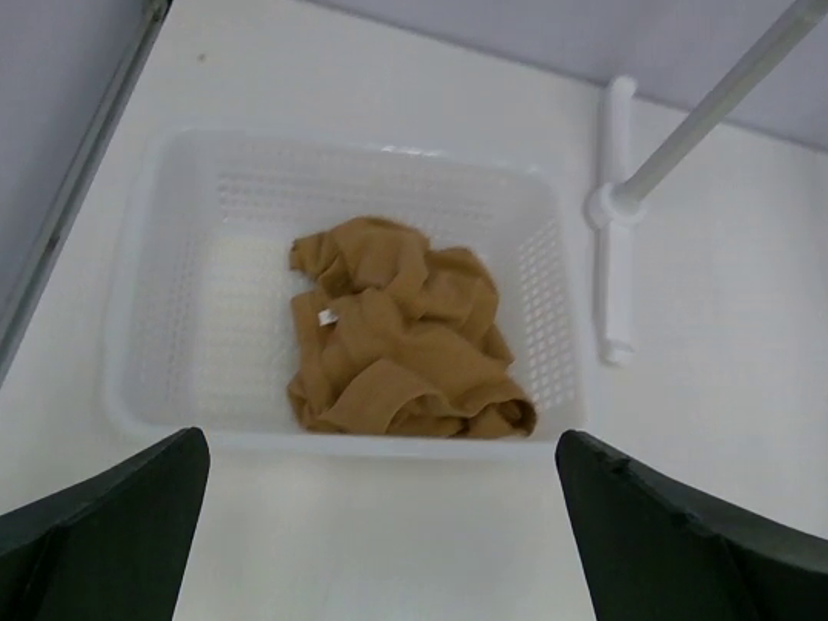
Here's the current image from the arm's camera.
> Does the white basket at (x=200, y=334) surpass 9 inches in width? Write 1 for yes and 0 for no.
1
